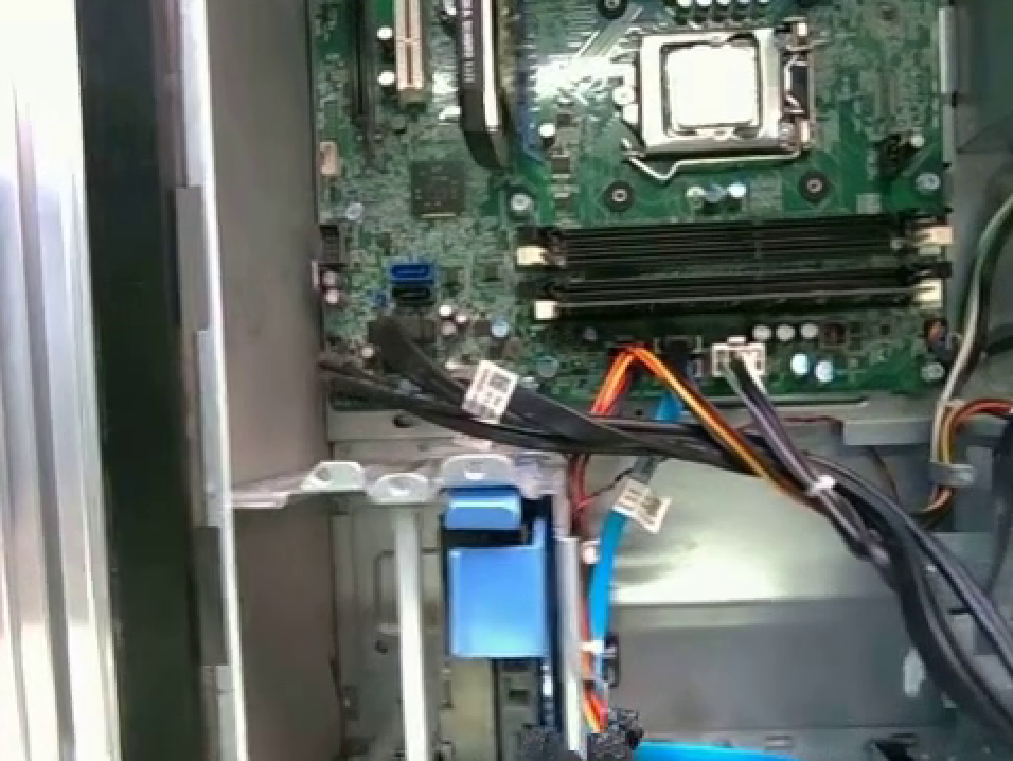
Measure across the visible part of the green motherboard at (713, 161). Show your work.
True size ≈ 24.3 cm
Endpoints: (318, 161), (944, 161)
Size in the image = 944 - 318 = 626 px
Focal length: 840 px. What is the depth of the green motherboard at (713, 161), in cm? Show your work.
Distance = focal length · true size / size in the image = 840 · 24.3 / 626 = 32.6 cm
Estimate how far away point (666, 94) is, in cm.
32.2
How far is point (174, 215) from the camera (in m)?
0.18
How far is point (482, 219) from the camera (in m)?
0.33
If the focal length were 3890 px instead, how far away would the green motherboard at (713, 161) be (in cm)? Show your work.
Distance = focal length · true size / size in the image = 3890 · 24.3 / 626 = 151.0 cm
